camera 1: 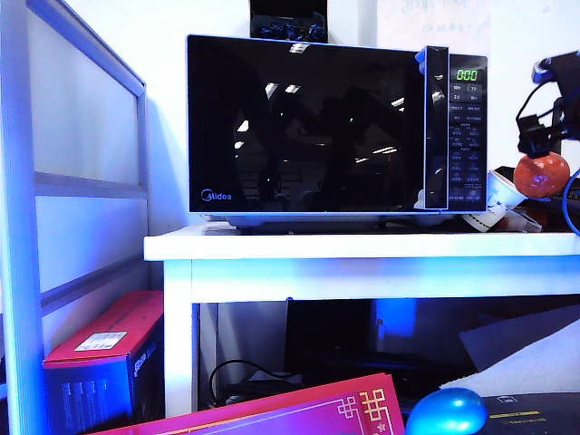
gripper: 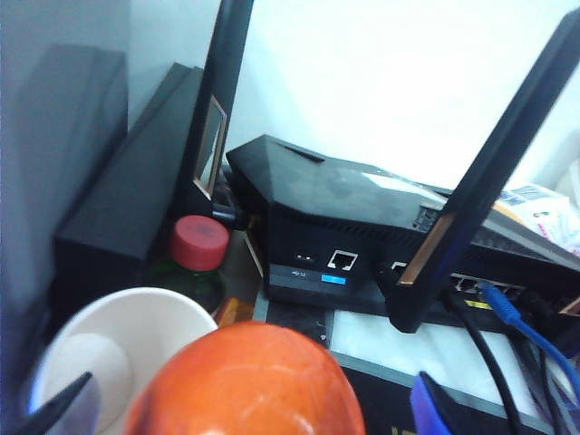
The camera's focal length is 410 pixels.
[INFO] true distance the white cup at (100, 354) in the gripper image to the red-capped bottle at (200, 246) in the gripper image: 6.6 cm.
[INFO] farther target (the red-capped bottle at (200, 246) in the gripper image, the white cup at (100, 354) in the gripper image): The red-capped bottle.
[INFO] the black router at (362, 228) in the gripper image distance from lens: 24.0 cm.
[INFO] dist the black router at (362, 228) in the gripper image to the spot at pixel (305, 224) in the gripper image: 3.5 cm.
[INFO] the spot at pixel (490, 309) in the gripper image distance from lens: 29.4 cm.
